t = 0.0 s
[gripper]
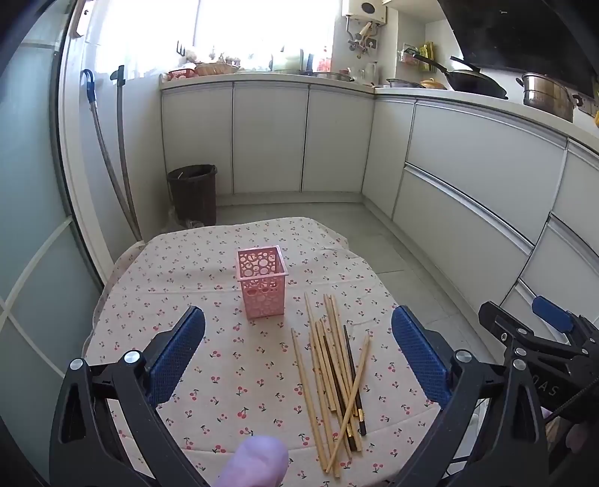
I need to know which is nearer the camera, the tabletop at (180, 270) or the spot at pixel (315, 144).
the tabletop at (180, 270)
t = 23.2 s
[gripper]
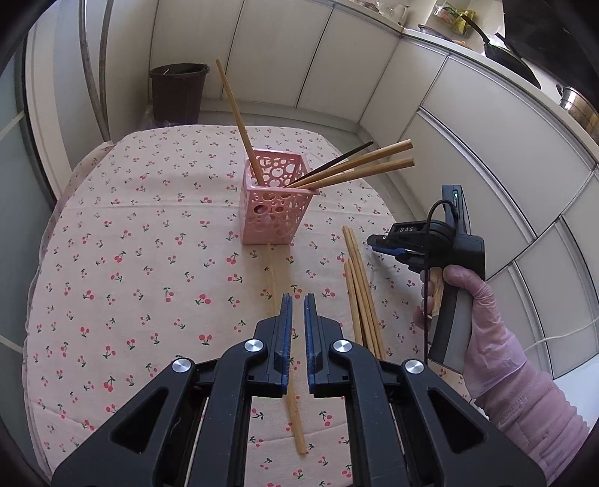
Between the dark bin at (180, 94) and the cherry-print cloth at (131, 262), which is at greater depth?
the dark bin
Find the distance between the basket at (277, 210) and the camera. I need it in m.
approx. 0.25 m
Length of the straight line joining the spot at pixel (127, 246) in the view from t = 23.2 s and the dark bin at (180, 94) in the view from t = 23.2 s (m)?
approx. 0.75 m
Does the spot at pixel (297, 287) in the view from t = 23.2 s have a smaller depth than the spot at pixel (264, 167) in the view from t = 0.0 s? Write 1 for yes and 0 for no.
1
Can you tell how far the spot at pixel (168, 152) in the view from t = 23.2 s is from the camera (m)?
approx. 0.35 m
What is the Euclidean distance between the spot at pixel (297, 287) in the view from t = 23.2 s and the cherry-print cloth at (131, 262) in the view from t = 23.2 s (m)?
approx. 0.21 m
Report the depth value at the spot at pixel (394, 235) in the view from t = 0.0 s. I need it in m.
approx. 1.20 m
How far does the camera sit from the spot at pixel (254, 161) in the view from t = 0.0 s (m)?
approx. 1.22 m
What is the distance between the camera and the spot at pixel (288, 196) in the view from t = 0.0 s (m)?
approx. 1.39 m
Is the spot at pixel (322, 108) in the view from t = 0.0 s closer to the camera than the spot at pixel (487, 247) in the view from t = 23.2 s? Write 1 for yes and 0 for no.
0
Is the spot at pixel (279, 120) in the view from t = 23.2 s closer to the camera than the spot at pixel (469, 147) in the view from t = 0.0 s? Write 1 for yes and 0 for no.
0
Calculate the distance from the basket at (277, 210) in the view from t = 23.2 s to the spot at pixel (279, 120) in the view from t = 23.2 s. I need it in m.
approx. 1.09 m
